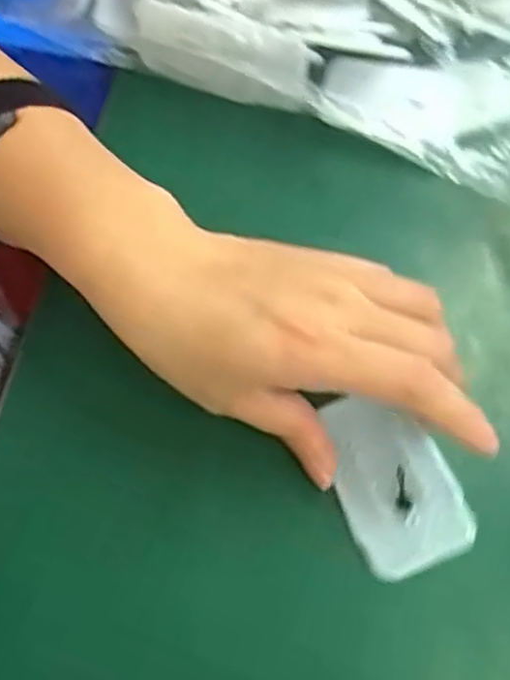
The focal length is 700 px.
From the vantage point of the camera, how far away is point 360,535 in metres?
0.281

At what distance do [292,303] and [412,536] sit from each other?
4.14 inches

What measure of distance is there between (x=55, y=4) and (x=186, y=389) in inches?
8.87

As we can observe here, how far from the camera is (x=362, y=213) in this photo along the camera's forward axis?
362 millimetres

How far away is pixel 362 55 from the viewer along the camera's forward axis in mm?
340

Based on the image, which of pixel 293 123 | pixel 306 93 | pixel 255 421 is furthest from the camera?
pixel 293 123

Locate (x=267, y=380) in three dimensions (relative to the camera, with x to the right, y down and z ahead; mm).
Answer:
(4, 13, 246)

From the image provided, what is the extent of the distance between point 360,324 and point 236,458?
0.296 feet

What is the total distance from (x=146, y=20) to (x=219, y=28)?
37 millimetres

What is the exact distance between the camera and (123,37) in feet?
1.142

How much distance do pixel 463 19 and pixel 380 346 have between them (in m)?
0.211

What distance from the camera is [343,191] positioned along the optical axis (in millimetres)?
363

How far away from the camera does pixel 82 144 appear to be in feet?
0.914

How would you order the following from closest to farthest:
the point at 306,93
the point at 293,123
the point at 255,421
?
the point at 255,421 → the point at 306,93 → the point at 293,123

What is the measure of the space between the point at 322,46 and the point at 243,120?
0.058m

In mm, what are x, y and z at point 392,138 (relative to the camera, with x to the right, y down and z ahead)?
(65, -95, 319)

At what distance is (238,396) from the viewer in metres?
0.257

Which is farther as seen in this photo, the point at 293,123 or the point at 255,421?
the point at 293,123

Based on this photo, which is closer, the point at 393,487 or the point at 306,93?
the point at 393,487

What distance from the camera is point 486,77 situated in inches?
13.30

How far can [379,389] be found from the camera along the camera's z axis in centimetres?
24.5

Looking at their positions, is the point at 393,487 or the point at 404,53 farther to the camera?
the point at 404,53

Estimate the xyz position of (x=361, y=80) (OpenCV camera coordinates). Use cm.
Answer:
(5.3, -13.0, 33.7)
